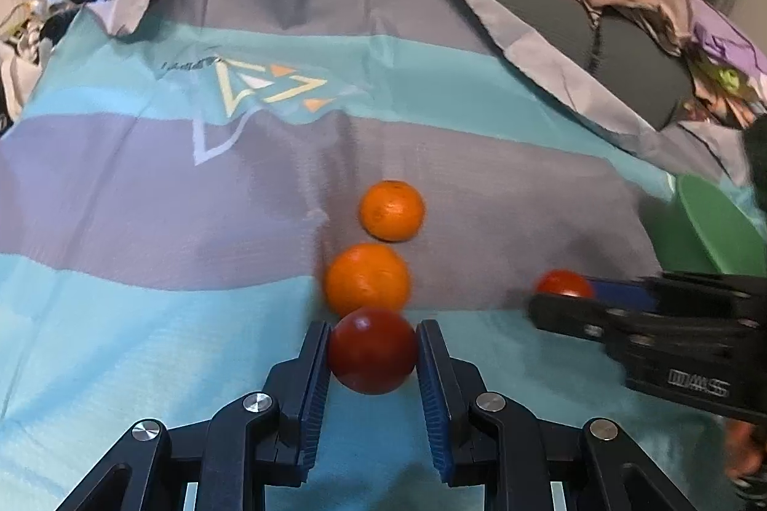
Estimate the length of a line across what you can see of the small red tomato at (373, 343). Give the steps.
True size ≈ 2.7 cm
Edge pixels: (373, 307), (373, 394)
Size in pixels = 394 − 307 = 87 px
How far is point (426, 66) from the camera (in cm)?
46.2
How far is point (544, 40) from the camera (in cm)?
47.2
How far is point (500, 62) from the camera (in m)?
0.49
